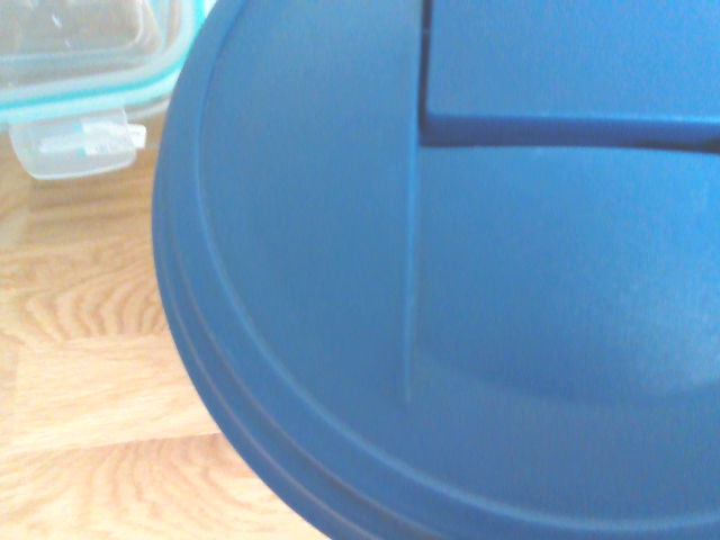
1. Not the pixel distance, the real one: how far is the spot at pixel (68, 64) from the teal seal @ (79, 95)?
2 centimetres
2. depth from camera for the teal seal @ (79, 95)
28 centimetres
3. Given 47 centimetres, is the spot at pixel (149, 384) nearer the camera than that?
Yep
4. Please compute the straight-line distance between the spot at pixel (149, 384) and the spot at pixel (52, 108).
13 centimetres
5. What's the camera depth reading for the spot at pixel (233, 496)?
30 centimetres
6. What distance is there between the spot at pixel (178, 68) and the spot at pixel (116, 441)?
16 centimetres
